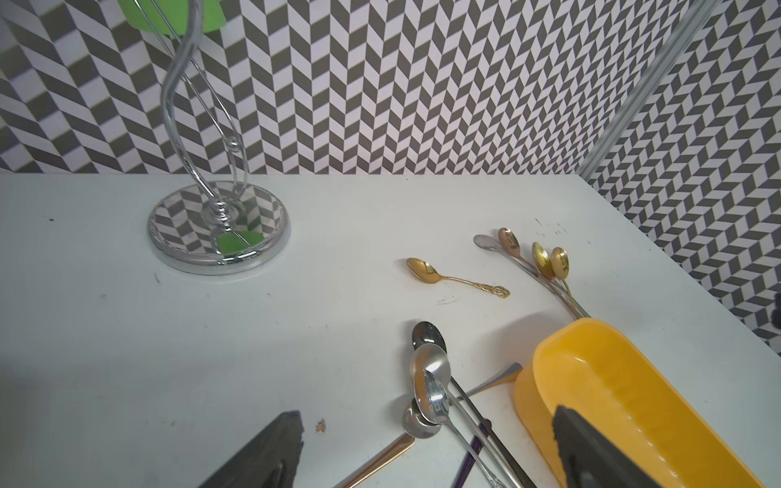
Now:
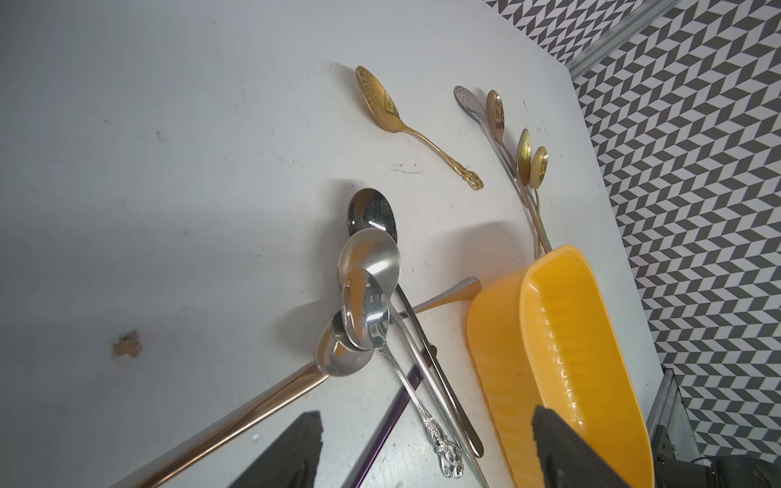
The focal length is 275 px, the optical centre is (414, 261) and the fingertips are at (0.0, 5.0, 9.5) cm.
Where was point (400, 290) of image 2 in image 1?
[454, 380]
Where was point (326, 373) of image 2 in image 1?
[413, 437]
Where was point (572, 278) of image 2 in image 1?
[607, 345]
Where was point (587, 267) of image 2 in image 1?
[616, 332]
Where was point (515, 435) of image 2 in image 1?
out of view
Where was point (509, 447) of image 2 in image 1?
out of view
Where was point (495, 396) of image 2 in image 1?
[551, 458]
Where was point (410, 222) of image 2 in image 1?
[455, 334]
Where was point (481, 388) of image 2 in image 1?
[541, 455]
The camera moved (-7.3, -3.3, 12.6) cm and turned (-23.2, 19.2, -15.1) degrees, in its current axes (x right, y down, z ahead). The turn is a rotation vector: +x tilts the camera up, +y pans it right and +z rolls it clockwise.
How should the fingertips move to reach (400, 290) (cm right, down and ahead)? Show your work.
Same point in image 1: (454, 380)
Lens distortion: small
With the camera's turn undone = (454, 380) rotated by (23.2, -19.2, 15.1) degrees = (345, 257)
Disparity in x = 345 - 400 = -55 px
Pixels from centre = 345 - 414 = -69 px
Depth = (focal length · move right - pixels from centre · move ahead) / disparity = (275 · (-7.3) - (-69) · 12.6) / (-55) = (-2007.5 - (-869.4)) / (-55) = -1138.1 / (-55) = 20.7 cm
Right of the camera ≈ -1.1 cm
Down from the camera ≈ 2.0 cm
Offset = (right, down, depth) - fingertips = (-1.1, 2.0, 20.7) - (0.0, 5.0, 9.5) = (-1.1, -3.0, 11.2) cm
Would closing now pinch that exact spot? no
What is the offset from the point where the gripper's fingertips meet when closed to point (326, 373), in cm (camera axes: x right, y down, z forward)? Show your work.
Same point in image 1: (413, 437)
Lens distortion: small, but non-square pixels can throw off triangulation
Estimated depth ≈ 15.3 cm
Right of the camera ≈ -4.9 cm
Down from the camera ≈ 5.8 cm
Offset = (right, down, depth) - fingertips = (-4.9, 5.8, 15.3) - (0.0, 5.0, 9.5) = (-4.9, 0.8, 5.8) cm
Would closing now pinch that exact spot? no
